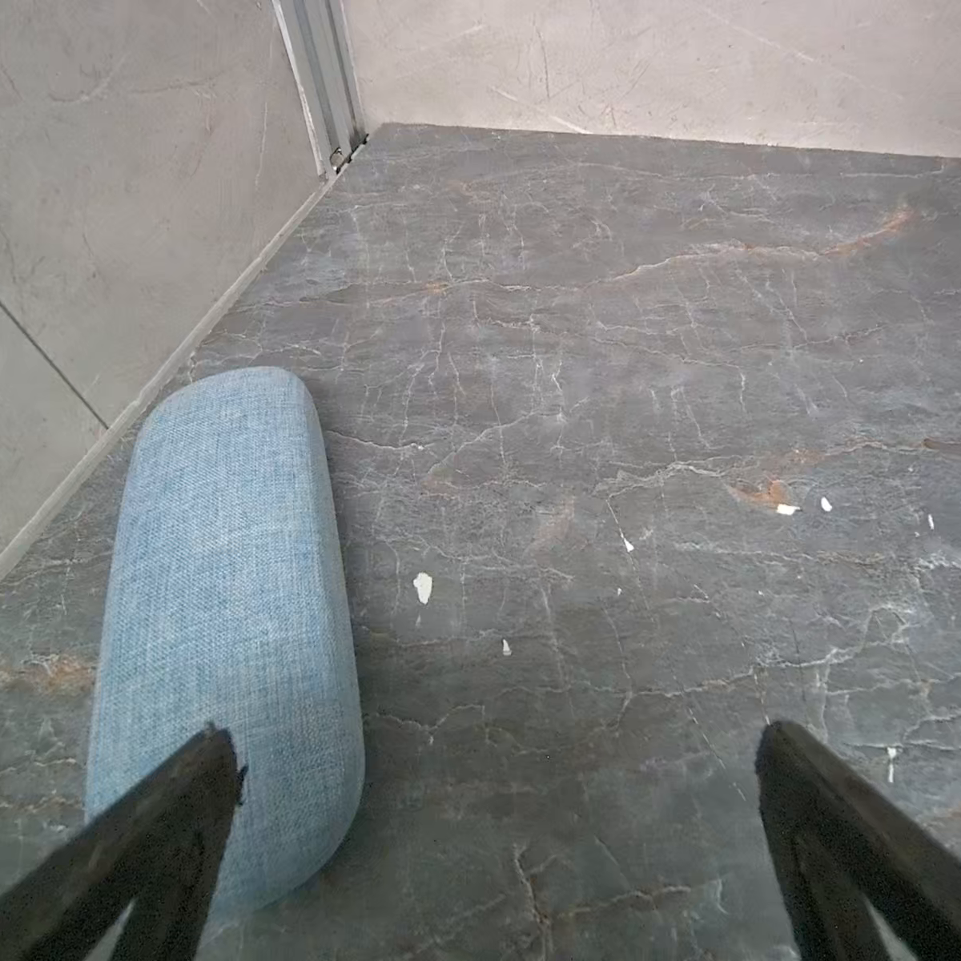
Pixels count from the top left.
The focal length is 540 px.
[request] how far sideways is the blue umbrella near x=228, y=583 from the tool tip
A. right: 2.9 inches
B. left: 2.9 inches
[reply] B.
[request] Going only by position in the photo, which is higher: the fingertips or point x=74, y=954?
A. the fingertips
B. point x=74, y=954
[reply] A.
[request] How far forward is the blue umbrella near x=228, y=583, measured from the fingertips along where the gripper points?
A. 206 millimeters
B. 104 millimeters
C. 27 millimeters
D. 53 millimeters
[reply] D.
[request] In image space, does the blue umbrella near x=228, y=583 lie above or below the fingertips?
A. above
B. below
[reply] A.
